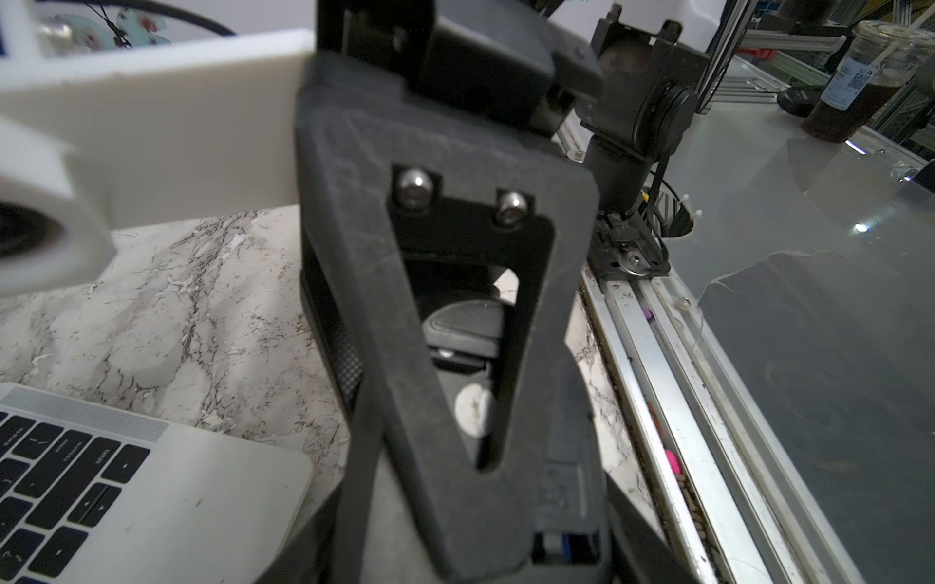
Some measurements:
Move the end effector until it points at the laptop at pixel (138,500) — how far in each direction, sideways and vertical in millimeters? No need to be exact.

176 millimeters to the left; 78 millimeters down.

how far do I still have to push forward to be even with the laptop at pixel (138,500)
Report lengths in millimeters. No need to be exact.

46 millimeters.

